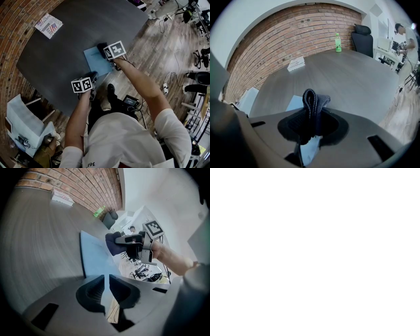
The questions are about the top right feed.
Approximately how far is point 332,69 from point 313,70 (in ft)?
0.427

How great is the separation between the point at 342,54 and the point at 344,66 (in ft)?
0.758

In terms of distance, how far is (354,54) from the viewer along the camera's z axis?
392mm

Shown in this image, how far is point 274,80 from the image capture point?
417 millimetres

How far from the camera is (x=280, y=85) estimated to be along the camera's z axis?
32.5 cm

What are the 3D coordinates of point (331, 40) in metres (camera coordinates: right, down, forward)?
(0.236, -0.590, 0.562)

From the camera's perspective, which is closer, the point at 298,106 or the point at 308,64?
the point at 298,106

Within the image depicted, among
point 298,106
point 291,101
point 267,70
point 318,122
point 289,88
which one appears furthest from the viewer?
point 267,70

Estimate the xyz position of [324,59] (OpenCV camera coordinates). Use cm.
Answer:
(9.2, -22.4, 43.5)

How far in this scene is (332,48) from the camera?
0.631 m

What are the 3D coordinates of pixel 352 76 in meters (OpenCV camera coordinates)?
(0.188, -0.036, 0.226)

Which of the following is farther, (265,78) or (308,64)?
(265,78)

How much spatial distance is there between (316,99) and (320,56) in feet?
1.767

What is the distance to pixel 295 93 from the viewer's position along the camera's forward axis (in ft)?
0.802

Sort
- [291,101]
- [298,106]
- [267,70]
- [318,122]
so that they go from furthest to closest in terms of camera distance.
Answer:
[267,70]
[291,101]
[298,106]
[318,122]

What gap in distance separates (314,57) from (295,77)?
33.6 cm

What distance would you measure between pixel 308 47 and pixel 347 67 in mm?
531

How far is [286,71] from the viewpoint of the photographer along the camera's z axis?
1.501 ft

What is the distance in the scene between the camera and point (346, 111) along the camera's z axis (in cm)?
13.8

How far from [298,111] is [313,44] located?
0.716 m

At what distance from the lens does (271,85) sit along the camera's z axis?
366 millimetres

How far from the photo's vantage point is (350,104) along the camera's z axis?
14.9 cm

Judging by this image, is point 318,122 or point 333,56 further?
point 333,56
